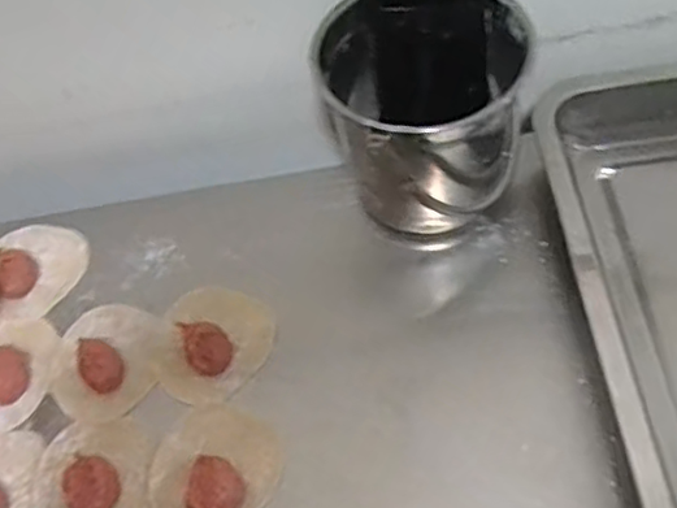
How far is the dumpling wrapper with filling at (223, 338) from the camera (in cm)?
52.8
